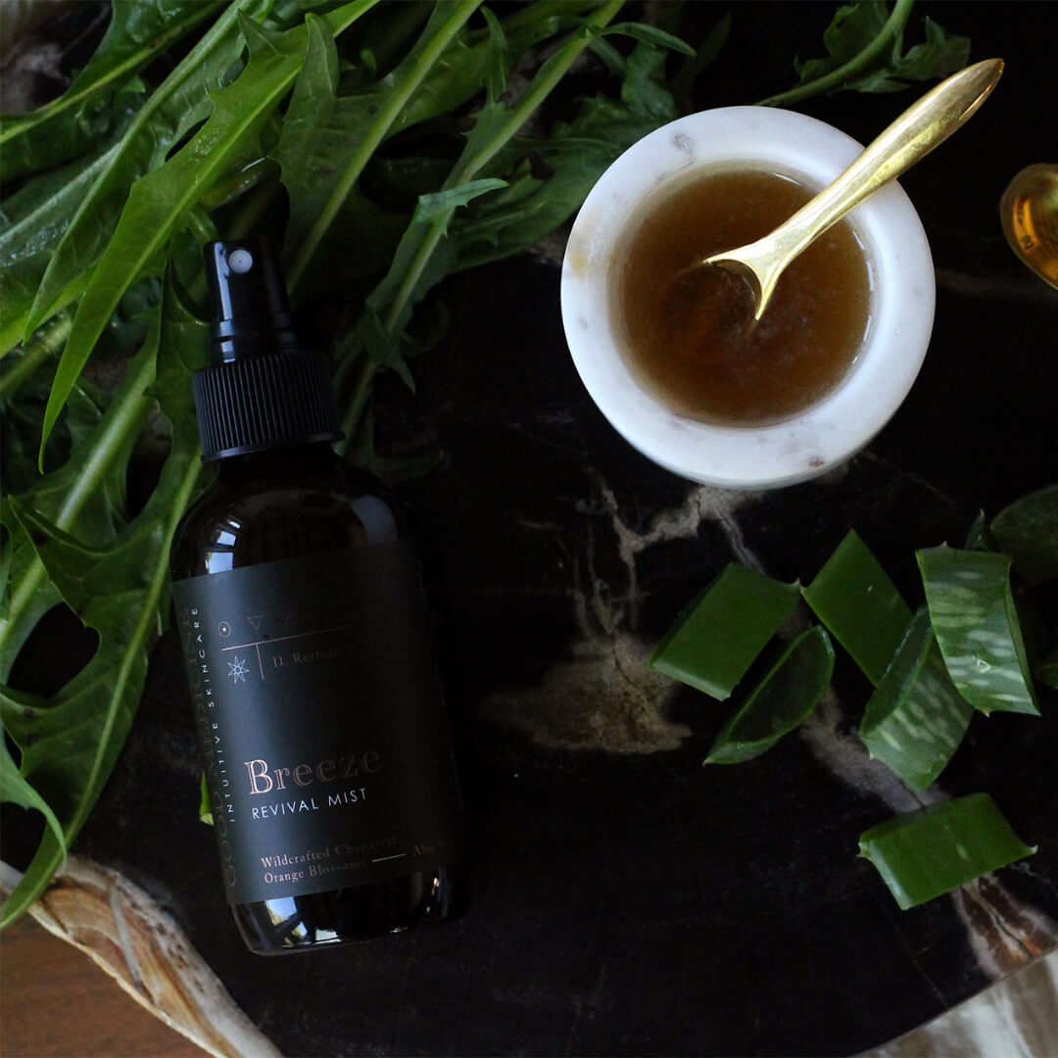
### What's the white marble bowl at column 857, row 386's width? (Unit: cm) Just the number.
7.1

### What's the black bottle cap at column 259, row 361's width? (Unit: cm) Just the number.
2.3

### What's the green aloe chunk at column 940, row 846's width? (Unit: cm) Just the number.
1.8

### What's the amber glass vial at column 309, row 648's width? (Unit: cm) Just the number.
4.5

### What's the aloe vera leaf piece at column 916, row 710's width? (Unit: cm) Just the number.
2.1

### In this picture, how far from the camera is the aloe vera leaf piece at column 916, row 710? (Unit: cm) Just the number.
32.1

